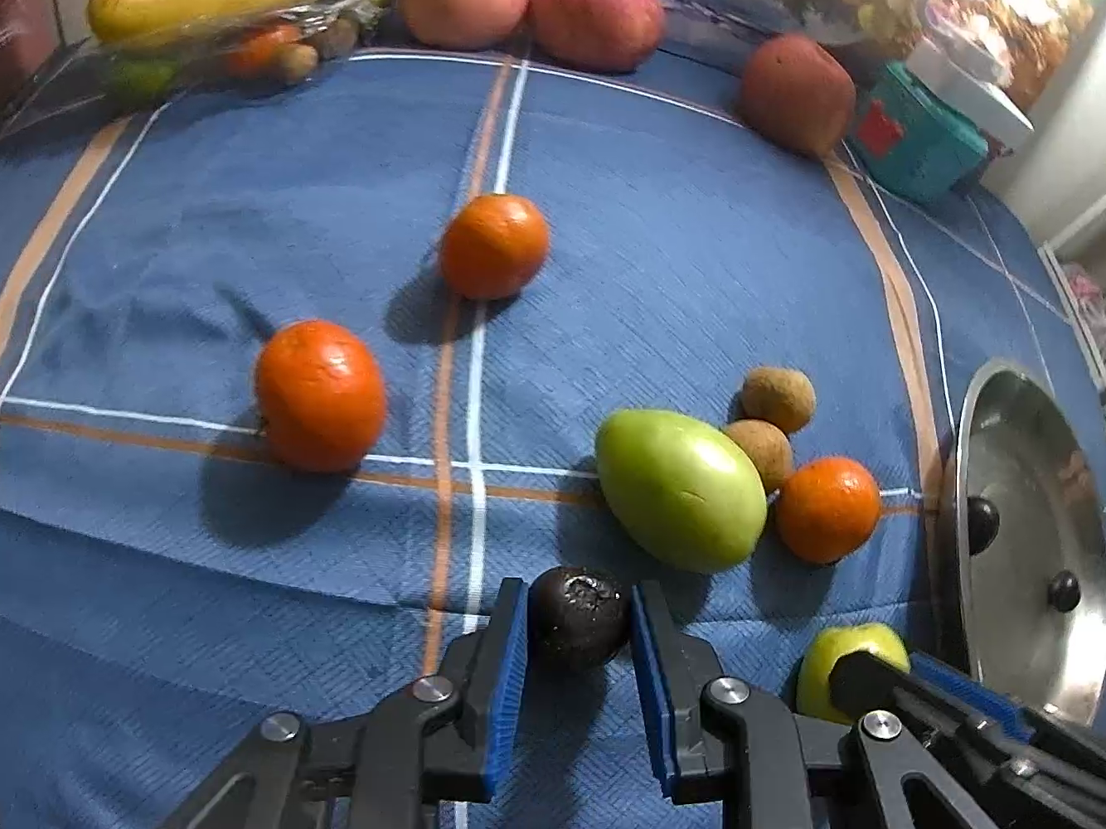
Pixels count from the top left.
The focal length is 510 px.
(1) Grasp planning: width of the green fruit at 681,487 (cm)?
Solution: 4.9 cm
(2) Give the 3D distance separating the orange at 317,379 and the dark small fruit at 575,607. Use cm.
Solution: 8.1 cm
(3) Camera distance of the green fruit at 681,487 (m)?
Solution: 0.126 m
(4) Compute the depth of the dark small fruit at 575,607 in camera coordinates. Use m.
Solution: 0.115 m
